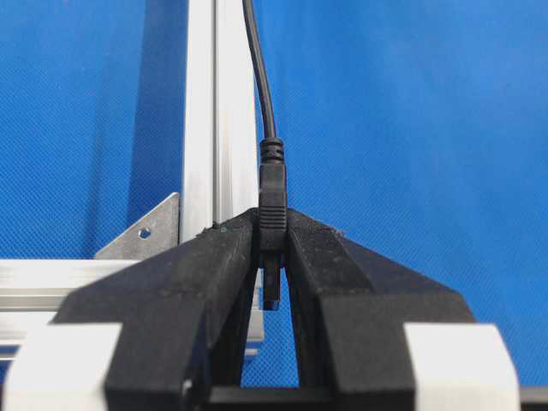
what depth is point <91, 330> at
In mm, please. 68 millimeters
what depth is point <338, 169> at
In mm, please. 258 millimeters
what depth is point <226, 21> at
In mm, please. 244 millimeters
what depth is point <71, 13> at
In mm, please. 280 millimeters
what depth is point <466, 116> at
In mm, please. 287 millimeters
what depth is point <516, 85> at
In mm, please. 306 millimeters
